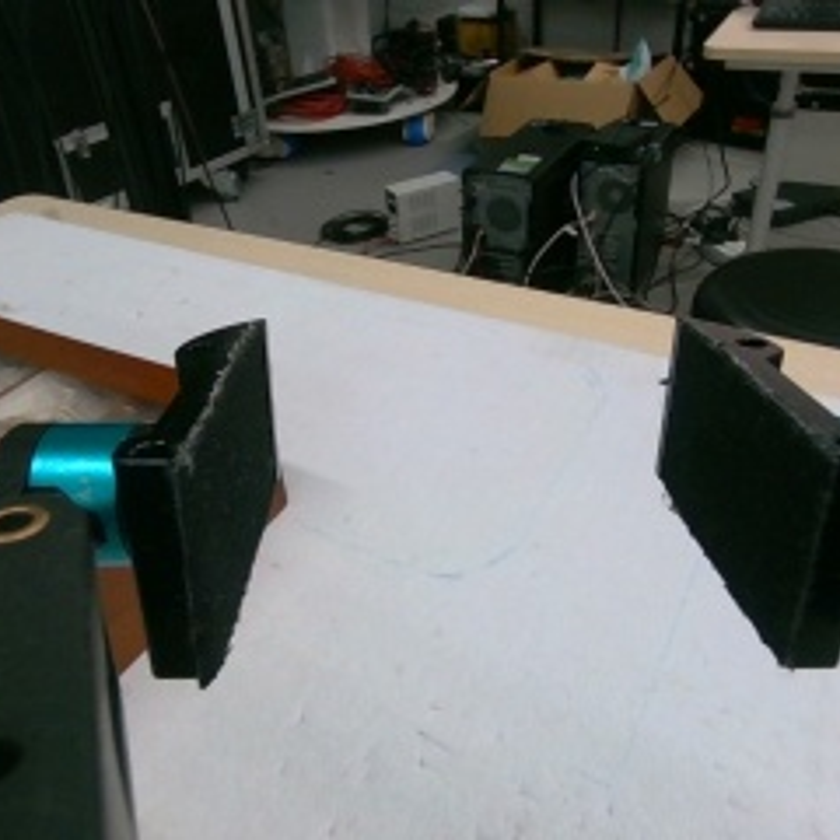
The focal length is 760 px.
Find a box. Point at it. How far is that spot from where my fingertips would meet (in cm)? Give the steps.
Where the fingertips would meet: pixel (469, 463), depth ~ 11.2 cm
Box: pixel (551, 85), depth ~ 246.2 cm
Forward = object depth - fingertip depth = 246.2 - 11.2 = 235.0 cm
Right of the fingertips ~ 45.2 cm
Down from the fingertips ~ -108.7 cm
Distance = sqrt(forward**2 + right**2 + down**2) = sqrt(235.0**2 + 45.2**2 + (-108.7)**2) = 262.8 cm
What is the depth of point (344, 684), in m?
0.28
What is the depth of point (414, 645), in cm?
29.2
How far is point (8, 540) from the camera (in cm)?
6.7
